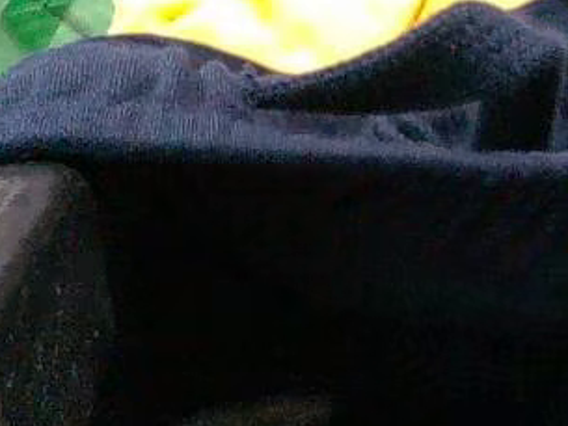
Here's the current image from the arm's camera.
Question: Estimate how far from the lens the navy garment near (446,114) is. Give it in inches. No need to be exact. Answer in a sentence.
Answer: In camera coordinates, the navy garment near (446,114) has a depth of 4 in.

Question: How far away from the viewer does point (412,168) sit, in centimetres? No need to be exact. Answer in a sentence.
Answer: From where the picture was taken, point (412,168) is about 10 cm away.

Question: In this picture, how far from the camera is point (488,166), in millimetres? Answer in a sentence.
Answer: Measured from the camera, point (488,166) is 100 mm away.

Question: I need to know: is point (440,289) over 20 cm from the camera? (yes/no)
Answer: no

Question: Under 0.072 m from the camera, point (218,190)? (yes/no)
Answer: no

